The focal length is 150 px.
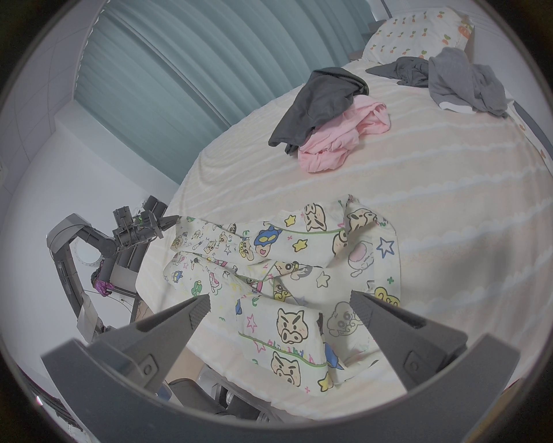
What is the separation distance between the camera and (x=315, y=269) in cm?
20.7

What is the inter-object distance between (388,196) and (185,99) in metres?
1.918

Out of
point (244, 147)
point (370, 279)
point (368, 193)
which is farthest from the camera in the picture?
point (244, 147)

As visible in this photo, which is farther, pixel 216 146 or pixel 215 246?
pixel 216 146

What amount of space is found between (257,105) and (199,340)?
66.59 inches

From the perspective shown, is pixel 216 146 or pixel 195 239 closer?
pixel 195 239

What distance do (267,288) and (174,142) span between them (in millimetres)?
2236

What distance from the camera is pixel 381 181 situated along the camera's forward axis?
209mm

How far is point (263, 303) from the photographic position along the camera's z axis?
18.5cm

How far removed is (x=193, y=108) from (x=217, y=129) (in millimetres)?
363

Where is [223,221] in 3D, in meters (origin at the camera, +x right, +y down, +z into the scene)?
(-0.150, -0.001, 0.412)

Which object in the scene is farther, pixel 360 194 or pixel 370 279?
pixel 360 194

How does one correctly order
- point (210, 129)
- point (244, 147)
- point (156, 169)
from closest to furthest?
point (244, 147) < point (210, 129) < point (156, 169)

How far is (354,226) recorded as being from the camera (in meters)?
0.172

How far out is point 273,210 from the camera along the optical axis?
0.318 meters

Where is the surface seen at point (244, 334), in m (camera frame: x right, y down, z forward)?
(-0.048, 0.168, 0.188)

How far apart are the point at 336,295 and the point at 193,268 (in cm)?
34.7

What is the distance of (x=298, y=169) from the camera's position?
13.44 inches

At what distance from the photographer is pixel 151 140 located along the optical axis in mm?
1550

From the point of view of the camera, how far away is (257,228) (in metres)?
0.304

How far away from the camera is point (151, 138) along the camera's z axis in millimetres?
1521

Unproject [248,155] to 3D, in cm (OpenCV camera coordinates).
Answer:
(-11.3, -26.5, 56.3)

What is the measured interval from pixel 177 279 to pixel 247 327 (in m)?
0.297
